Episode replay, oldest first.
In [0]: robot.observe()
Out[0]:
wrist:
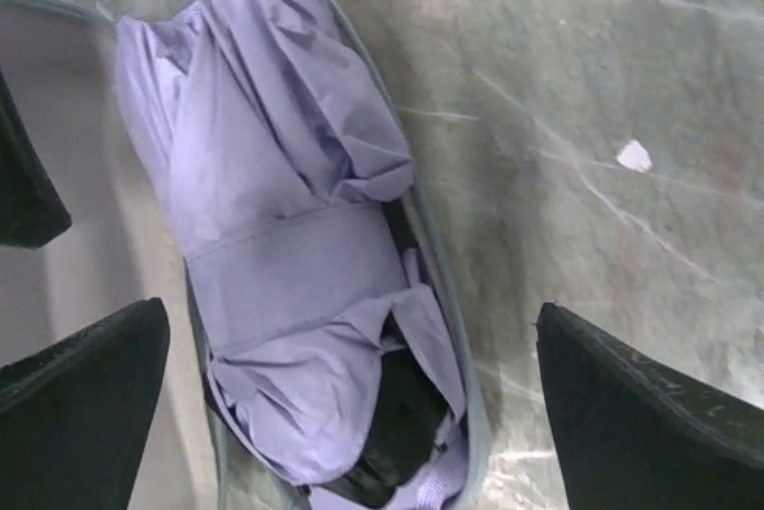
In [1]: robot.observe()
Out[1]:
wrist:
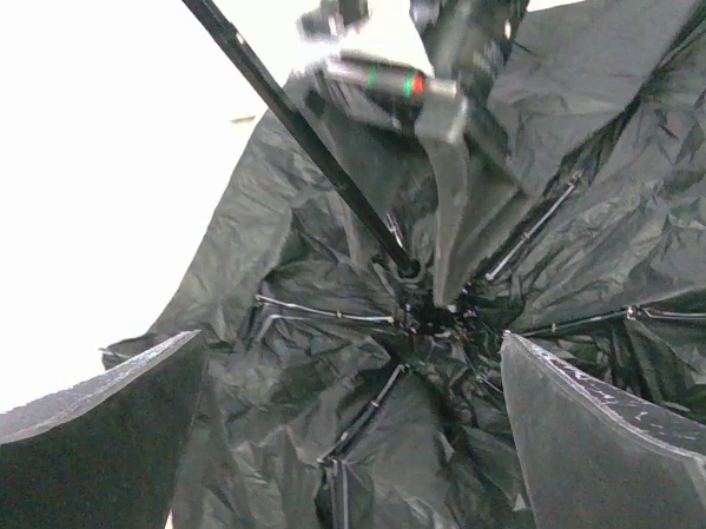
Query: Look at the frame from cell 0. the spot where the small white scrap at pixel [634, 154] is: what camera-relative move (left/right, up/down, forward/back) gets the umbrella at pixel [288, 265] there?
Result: 10.2 cm to the right, 3.3 cm up, 2.8 cm forward
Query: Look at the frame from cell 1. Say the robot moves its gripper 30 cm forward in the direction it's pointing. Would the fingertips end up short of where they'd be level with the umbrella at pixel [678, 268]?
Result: no
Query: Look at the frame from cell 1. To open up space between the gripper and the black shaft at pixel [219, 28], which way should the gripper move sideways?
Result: right
